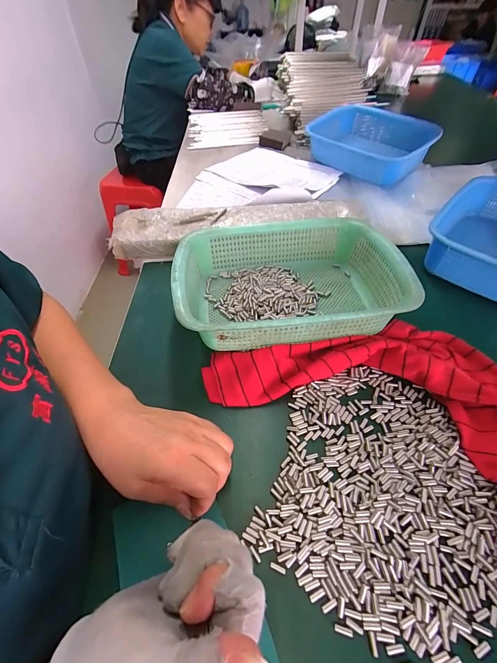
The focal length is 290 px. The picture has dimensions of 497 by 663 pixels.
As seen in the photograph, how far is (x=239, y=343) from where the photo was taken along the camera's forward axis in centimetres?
35.8

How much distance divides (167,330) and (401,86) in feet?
4.910

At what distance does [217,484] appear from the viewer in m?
0.257

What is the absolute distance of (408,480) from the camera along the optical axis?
0.285 metres

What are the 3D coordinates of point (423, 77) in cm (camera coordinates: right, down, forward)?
(87.6, -127.6, 146.7)

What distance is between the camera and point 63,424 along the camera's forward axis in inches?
8.88

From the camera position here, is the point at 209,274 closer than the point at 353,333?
No

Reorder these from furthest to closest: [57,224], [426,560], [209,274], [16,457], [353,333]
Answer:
[57,224], [209,274], [353,333], [426,560], [16,457]

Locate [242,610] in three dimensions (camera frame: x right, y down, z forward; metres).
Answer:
(-0.003, 0.143, 0.149)

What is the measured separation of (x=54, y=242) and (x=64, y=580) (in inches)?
66.25

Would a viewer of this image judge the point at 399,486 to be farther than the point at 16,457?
Yes

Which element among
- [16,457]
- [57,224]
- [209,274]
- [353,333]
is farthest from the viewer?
[57,224]

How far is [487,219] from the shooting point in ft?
1.897

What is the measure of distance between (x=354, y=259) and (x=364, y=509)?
35.1cm

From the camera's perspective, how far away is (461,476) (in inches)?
11.07

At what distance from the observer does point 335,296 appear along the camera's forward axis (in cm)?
45.3

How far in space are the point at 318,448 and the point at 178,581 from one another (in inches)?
7.10

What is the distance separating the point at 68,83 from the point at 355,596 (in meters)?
1.817

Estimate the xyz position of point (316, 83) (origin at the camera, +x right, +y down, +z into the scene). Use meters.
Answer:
(0.221, -0.804, 0.947)

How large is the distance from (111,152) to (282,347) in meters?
1.438

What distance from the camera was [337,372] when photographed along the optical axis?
35.5 cm

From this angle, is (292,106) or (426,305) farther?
(292,106)

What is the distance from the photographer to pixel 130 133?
115.5cm
